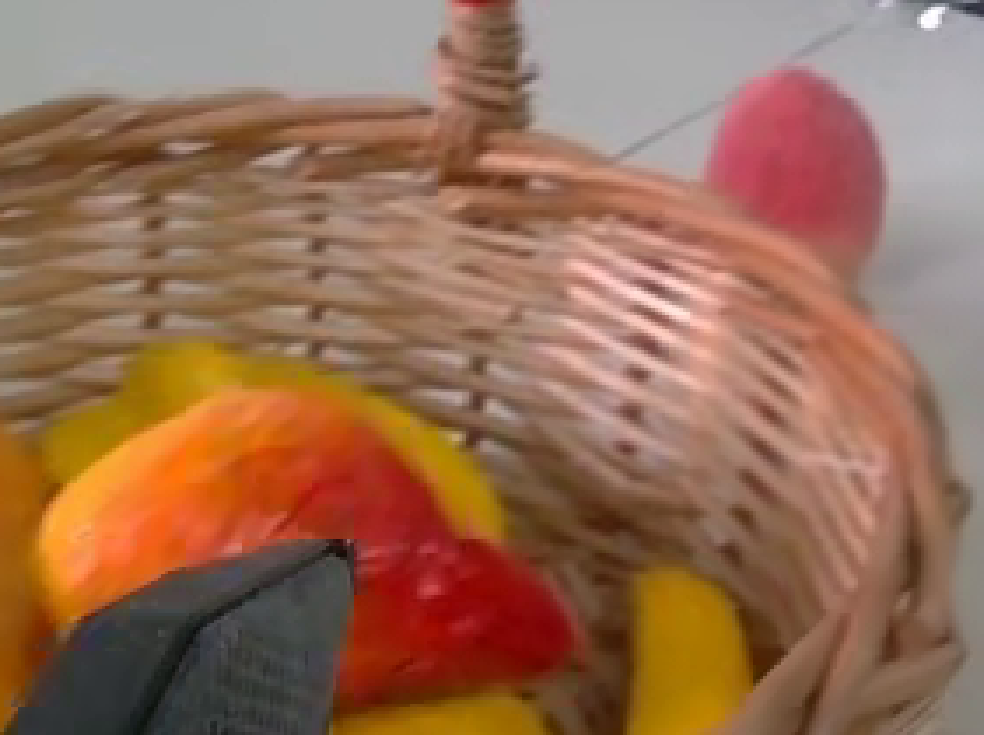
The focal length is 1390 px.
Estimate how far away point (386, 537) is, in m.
0.20
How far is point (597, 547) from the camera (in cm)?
28.7
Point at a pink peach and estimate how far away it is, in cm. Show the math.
Position in the image: (796, 159)
Endpoints: (725, 108), (885, 209)
Span in pixels = √((885 - 725)² + (209 - 108)²) = 189 px
Real span ≈ 5.9 cm
Distance = focal length × real span / span in pixels = 1390 × 5.9 / 189 = 43.4 cm
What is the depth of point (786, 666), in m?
0.14
